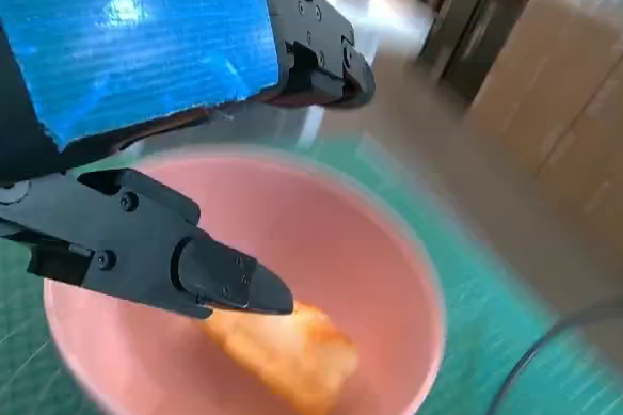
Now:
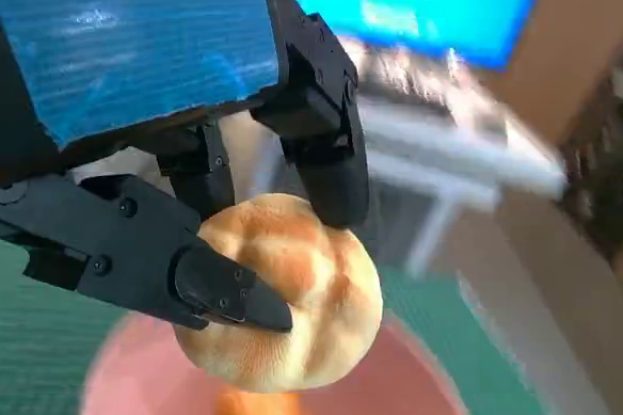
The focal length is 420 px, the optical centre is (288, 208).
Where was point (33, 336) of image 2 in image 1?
out of view
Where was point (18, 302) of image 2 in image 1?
out of view
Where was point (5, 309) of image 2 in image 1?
out of view
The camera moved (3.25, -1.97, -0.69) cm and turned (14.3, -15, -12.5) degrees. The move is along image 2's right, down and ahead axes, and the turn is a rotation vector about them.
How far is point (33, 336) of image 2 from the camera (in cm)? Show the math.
Same point in image 1: out of view, so can't triangulate
Depth by eye ≈ 31.0 cm
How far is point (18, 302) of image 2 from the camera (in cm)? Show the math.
Same point in image 1: out of view, so can't triangulate
Depth by eye ≈ 33.2 cm
